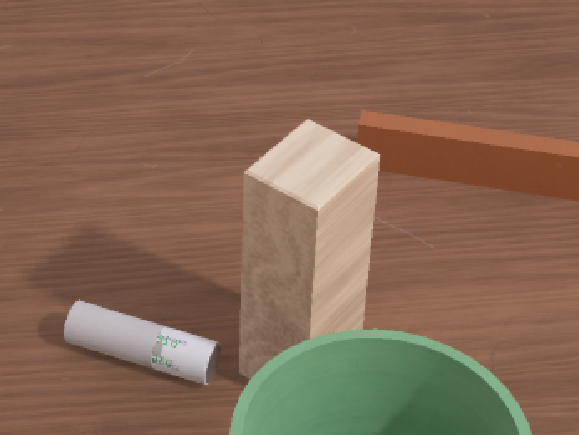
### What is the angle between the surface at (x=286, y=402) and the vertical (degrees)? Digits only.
8

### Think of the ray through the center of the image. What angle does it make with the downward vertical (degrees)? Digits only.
47

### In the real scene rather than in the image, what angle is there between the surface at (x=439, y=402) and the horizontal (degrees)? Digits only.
83

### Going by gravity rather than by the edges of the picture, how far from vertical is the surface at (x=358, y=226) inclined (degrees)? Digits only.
0

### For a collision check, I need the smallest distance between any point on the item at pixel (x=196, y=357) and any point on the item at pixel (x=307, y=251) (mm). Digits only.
7

